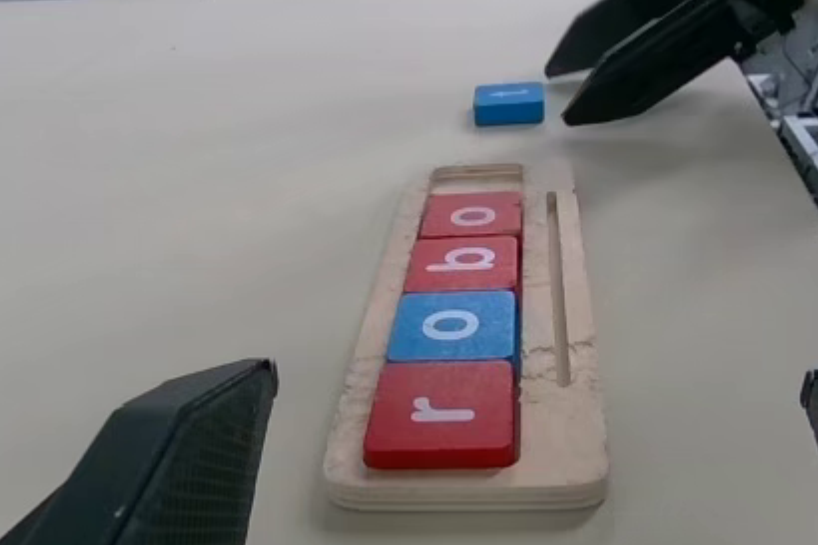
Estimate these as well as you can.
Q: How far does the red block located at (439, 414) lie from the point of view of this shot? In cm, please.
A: around 17.1cm
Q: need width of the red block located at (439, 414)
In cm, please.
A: around 3.2cm
